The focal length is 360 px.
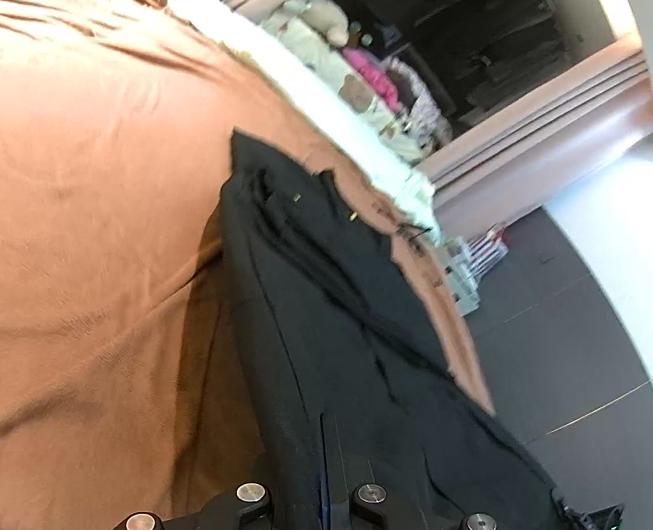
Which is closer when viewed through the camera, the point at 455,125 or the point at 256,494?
the point at 256,494

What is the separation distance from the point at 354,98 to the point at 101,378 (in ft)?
5.674

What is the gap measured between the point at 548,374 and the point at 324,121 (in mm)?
1566

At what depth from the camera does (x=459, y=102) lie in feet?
6.646

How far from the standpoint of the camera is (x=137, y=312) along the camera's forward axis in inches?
9.12

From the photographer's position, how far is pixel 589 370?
1.367m

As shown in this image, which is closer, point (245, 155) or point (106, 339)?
point (106, 339)

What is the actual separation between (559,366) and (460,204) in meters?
1.025

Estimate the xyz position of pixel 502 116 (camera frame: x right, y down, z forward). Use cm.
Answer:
(88.8, -79.2, 155.1)

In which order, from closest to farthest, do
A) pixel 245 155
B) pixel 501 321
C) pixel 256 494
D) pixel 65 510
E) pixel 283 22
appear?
pixel 256 494
pixel 65 510
pixel 245 155
pixel 283 22
pixel 501 321

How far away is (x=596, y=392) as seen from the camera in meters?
1.286

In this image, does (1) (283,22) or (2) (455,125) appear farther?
(2) (455,125)

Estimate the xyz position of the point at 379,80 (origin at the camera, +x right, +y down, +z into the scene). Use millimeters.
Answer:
(277, -963, 1653)

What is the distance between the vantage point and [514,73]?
1.652 metres

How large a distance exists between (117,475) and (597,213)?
2.406 meters

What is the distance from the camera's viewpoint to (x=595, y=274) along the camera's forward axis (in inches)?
61.63

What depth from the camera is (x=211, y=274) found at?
0.319 meters

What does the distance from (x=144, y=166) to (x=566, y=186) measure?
2419mm

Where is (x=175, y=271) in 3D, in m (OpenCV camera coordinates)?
(-0.129, 0.002, 0.287)

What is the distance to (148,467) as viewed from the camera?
167mm

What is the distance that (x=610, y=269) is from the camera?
150.9cm

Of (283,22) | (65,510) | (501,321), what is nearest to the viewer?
(65,510)

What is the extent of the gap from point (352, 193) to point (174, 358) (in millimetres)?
729
